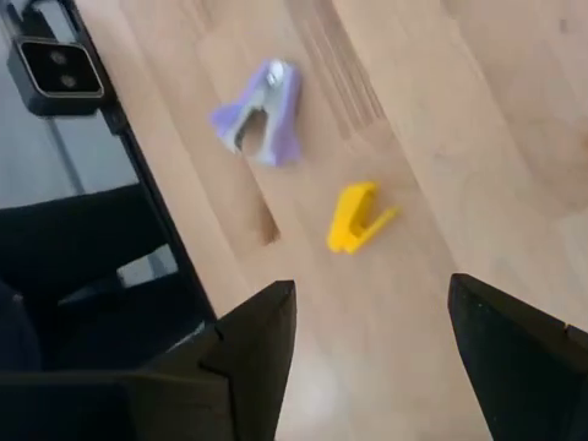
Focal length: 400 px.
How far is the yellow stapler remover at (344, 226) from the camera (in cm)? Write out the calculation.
True size ≈ 3.6 cm
Endpoints: (327, 244), (376, 195)
Size in the image = √((376 − 327)² + (244 − 195)²) = 69 px
Depth = focal length × true size / size in the image = 400 × 3.6 / 69 = 20.9 cm
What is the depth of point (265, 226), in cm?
25.3
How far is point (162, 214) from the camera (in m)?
0.30
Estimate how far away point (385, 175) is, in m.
0.20
